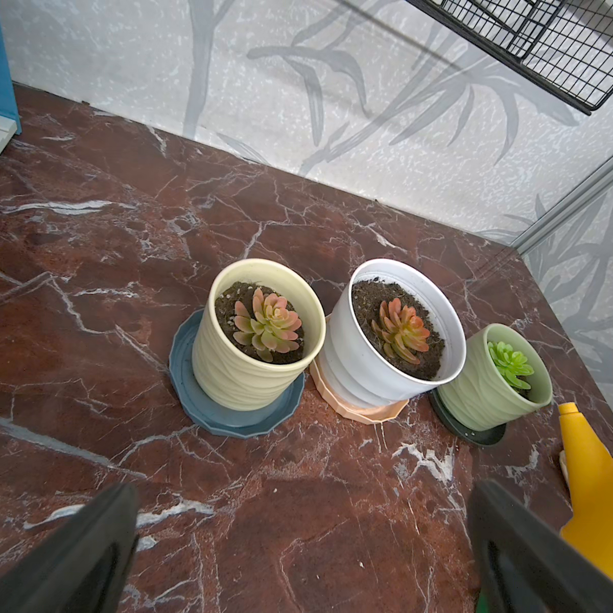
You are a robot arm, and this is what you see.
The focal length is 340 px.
L/R of the spout at x=589, y=458 w.r.t. gripper: right
fingertips to the succulent at x=401, y=330 along approach axis: 23 cm
the succulent at x=401, y=330 offset from gripper (L/R): right by 10 cm
the white pot at x=364, y=379 side relative to gripper (left/right): right
